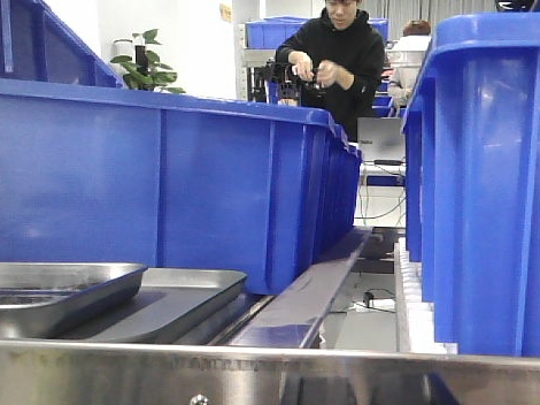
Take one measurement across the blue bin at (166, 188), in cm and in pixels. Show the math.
Physical span ≈ 15.6 cm
Edge pixels: (158, 266), (176, 95)
Apparent span = sqrt((176 - 158)^2 + (266 - 95)^2) = 172 px
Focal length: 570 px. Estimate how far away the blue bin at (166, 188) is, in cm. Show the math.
Depth = focal length * physical span / apparent span = 570 * 15.6 / 172 = 51.7 cm
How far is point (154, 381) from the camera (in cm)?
26.6
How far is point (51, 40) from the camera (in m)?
0.955
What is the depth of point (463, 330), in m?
0.288
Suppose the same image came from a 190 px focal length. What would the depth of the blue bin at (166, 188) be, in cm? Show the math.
Depth = focal length * physical span / apparent span = 190 * 15.6 / 172 = 17.2 cm
